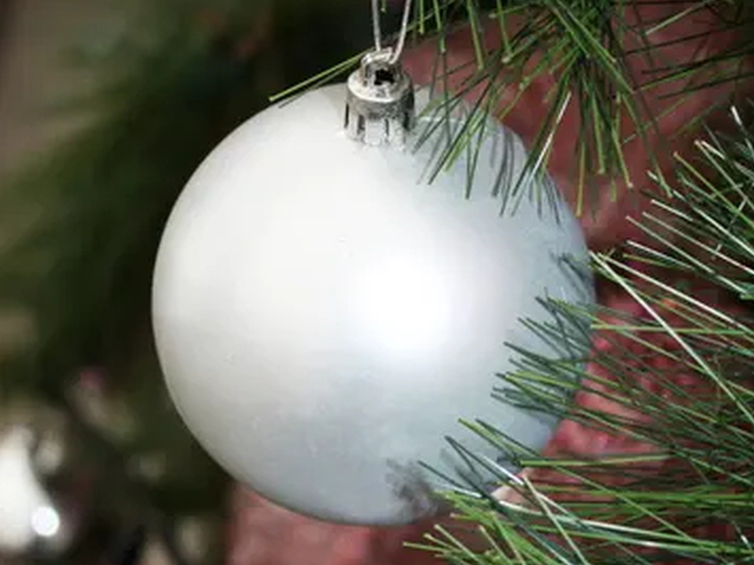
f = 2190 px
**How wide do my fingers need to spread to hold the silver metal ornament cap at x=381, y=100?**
0.009 meters

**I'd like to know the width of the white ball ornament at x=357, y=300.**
0.061 meters

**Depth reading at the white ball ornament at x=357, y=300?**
0.306 meters

